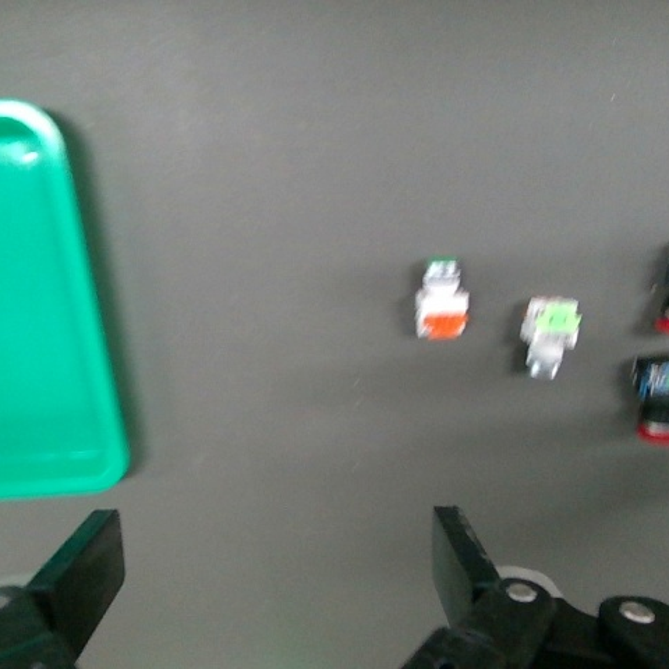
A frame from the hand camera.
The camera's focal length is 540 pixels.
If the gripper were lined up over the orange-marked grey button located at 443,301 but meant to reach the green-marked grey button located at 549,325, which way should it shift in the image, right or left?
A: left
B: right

B

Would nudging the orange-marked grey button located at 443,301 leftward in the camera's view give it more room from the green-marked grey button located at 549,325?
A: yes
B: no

A

